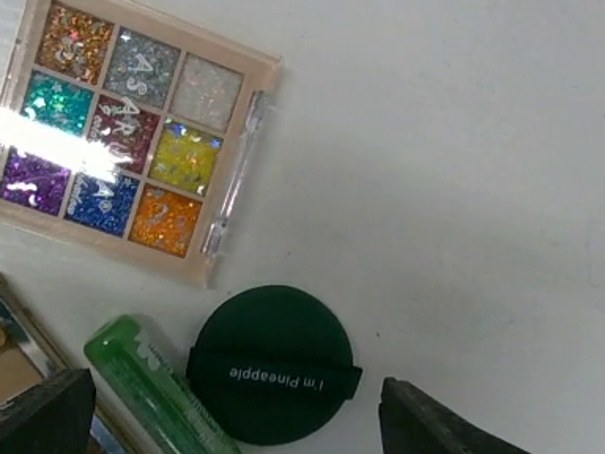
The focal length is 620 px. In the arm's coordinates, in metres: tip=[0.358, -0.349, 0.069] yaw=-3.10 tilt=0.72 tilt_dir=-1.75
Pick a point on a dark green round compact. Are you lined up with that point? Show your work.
Dark green round compact: pixel (273, 369)
Where the gripper would land, going straight down: (212, 350)
Error right in the image ≈ 0.019 m
Error up in the image ≈ -0.007 m
Image right, in the arm's axes = (cos(yaw), sin(yaw)) = (cos(-3.10), sin(-3.10)) = (-0.999, -0.042)
Image up, in the arm's axes = (-sin(yaw), cos(yaw)) = (0.042, -0.999)
Move = error right × image right + error up × image up = 0.019 × (-0.999, -0.042) + (-0.007) × (0.042, -0.999) = (-0.019, 0.006) m
Goal = tip + move = (0.358, -0.349) + (-0.019, 0.006) = (0.339, -0.343) m
Distance to move = √((-0.019)² + 0.006²) = 0.01992 m
Lined up (within 0.02 m)? 0.01992 < 0.02, so yes
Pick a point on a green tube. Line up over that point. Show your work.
Green tube: pixel (122, 350)
Where the gripper would land, going straight down: (212, 350)
Error right in the image ≈ -0.027 m
Error up in the image ≈ 0.002 m
Image right, in the arm's axes = (cos(yaw), sin(yaw)) = (cos(-3.10), sin(-3.10)) = (-0.999, -0.042)
Image up, in the arm's axes = (-sin(yaw), cos(yaw)) = (0.042, -0.999)
Move = error right × image right + error up × image up = -0.027 × (-0.999, -0.042) + 0.002 × (0.042, -0.999) = (0.027, -0.001) m
Goal = tip + move = (0.358, -0.349) + (0.027, -0.001) = (0.385, -0.350) m
Distance to move = √(0.027² + (-0.001)²) = 0.027 m
Lined up before the move (within 0.02 m)? 0.027 ≥ 0.02, so no
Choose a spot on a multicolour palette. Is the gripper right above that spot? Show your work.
Multicolour palette: pixel (128, 114)
Where the gripper would land, going straight down: (212, 350)
Error right in the image ≈ -0.023 m
Error up in the image ≈ 0.069 m
Image right, in the arm's axes = (cos(yaw), sin(yaw)) = (cos(-3.10), sin(-3.10)) = (-0.999, -0.042)
Image up, in the arm's axes = (-sin(yaw), cos(yaw)) = (0.042, -0.999)
Move = error right × image right + error up × image up = -0.023 × (-0.999, -0.042) + 0.069 × (0.042, -0.999) = (0.026, -0.068) m
Goal = tip + move = (0.358, -0.349) + (0.026, -0.068) = (0.384, -0.417) m
Distance to move = √(0.026² + (-0.068)²) = 0.073 m
Lined up (within 0.02 m)? 0.073 ≥ 0.02, so no
